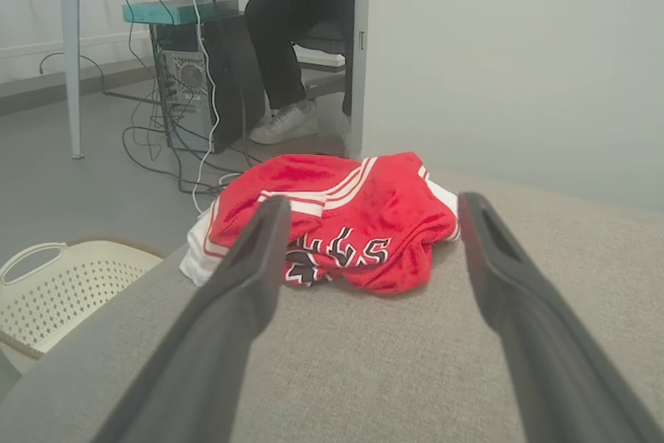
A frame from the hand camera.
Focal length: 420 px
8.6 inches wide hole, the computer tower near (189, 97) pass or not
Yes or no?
no
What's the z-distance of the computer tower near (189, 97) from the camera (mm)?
1434 millimeters.
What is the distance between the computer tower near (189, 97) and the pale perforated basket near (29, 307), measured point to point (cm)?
About 88.2 centimeters, straight-line.
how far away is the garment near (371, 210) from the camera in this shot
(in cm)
38.1 centimeters from the camera.
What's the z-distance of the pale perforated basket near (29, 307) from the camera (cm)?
Maybe 70.4 centimeters.
